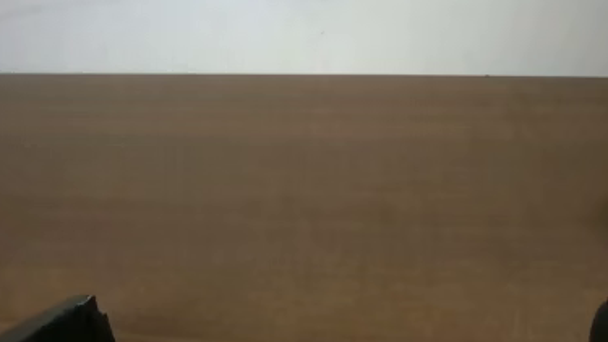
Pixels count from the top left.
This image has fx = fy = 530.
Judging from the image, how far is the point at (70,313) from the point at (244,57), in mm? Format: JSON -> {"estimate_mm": 564}
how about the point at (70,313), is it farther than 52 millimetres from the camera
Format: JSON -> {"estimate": true}
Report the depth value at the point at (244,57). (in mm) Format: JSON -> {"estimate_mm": 630}
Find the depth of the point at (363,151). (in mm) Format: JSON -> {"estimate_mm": 472}
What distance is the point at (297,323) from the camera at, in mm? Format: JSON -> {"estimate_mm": 315}
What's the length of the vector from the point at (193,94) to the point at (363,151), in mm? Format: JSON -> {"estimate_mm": 225}
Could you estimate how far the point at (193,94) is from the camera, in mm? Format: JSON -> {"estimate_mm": 595}
